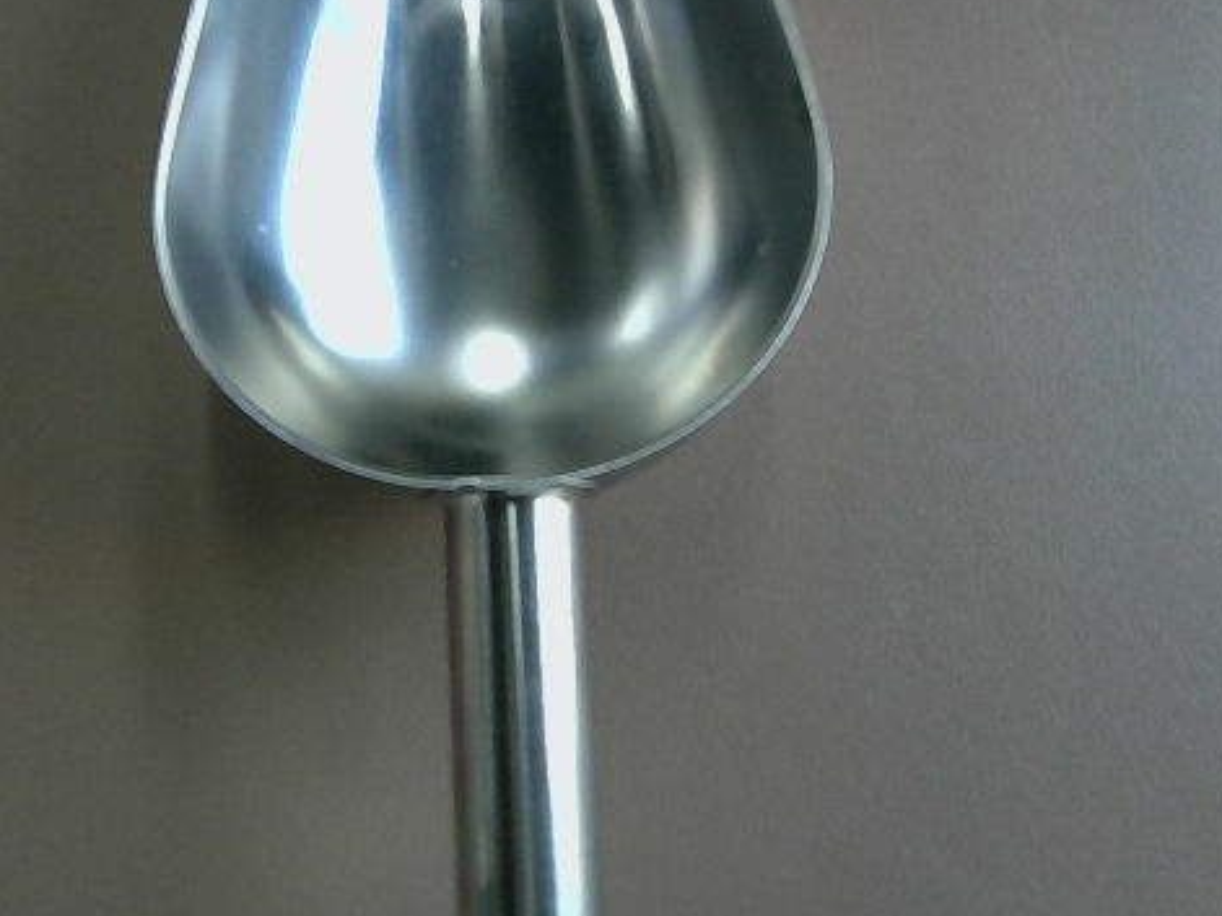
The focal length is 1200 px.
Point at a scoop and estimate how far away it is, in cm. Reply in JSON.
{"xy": [494, 169], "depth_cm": 19.4}
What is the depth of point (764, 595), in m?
0.200
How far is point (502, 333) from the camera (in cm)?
18.4
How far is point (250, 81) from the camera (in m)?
0.180
